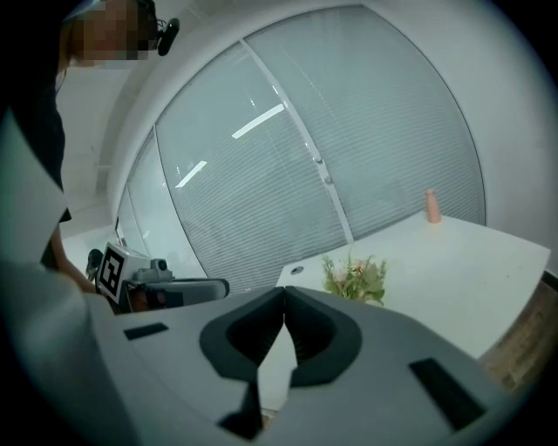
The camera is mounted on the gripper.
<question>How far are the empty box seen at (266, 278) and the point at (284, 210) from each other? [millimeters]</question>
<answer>no empty box in view</answer>
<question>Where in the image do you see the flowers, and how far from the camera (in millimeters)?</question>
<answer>(356, 280), 257 mm</answer>
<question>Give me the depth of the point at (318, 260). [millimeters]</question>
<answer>613 mm</answer>
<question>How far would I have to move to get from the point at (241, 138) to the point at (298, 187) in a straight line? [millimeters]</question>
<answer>444 mm</answer>
